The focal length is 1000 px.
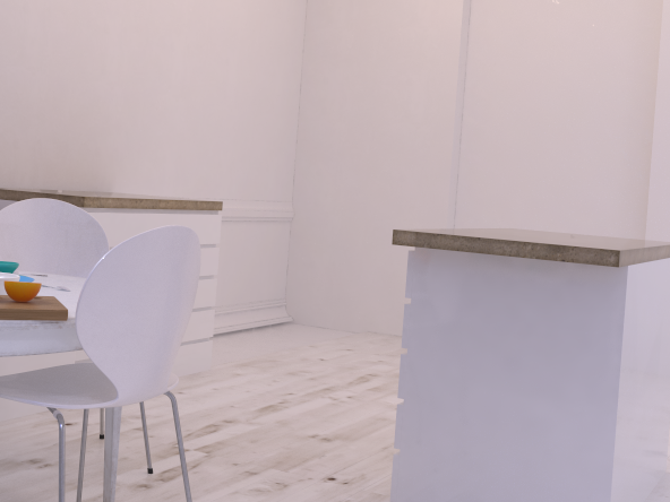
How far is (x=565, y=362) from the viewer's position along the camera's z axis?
9.52 ft

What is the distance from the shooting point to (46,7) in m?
4.70

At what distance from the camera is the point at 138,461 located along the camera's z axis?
335 centimetres

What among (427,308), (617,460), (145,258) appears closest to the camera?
(145,258)

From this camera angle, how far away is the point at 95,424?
3.78m

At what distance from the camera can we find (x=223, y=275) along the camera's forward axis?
635 centimetres

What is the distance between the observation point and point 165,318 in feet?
7.51

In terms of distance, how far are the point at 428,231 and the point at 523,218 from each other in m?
3.53

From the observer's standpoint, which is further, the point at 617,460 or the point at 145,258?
the point at 617,460

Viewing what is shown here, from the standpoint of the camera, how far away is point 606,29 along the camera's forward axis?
6.19m

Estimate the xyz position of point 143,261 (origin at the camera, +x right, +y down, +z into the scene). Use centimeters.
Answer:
(-42, 2, 220)

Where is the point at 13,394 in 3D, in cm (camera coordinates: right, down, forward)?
(-71, 32, 221)

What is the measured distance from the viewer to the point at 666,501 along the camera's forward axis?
341 cm

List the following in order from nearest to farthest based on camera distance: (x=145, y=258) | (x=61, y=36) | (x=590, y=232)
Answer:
(x=145, y=258) → (x=61, y=36) → (x=590, y=232)

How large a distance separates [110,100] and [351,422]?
7.22 ft

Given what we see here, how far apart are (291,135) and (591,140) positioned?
6.62ft

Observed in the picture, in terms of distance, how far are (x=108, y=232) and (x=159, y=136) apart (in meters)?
1.50

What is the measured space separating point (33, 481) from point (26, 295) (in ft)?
3.59

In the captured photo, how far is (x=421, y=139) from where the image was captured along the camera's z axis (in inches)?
260

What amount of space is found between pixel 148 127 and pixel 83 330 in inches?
138

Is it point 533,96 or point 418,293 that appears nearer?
point 418,293

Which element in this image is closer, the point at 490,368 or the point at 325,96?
the point at 490,368

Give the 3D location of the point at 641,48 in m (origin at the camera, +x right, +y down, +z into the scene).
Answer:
(1.85, -1.23, 6.10)
